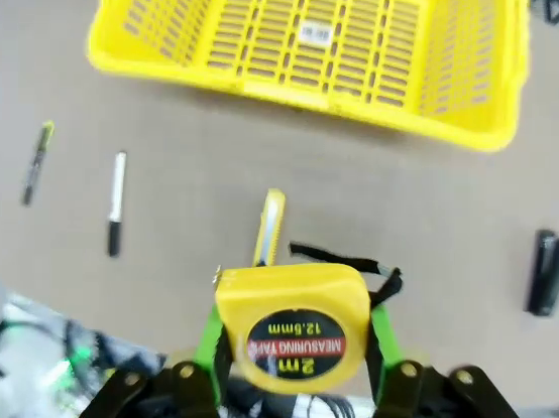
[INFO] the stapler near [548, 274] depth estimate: 0.388m
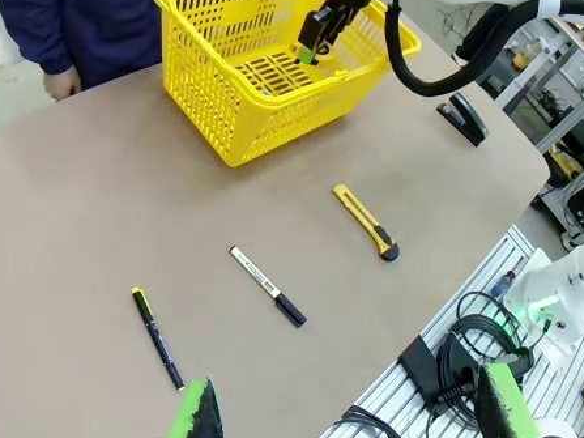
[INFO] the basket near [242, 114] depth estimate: 0.568m
